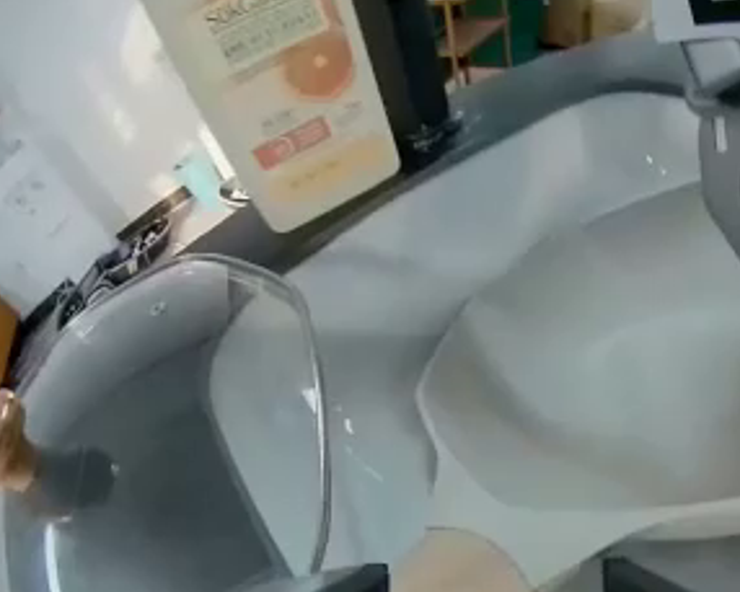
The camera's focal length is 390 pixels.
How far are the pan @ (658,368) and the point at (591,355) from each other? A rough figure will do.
Approximately 5 centimetres.

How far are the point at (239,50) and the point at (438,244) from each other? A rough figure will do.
Approximately 18 centimetres.

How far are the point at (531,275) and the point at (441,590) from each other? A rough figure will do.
Approximately 27 centimetres.

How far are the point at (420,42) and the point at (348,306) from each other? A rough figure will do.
Approximately 18 centimetres.

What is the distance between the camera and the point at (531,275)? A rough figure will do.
Approximately 31 centimetres.

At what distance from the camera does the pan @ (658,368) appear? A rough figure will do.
Approximately 22 centimetres.

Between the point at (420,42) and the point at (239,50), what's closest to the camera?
The point at (239,50).

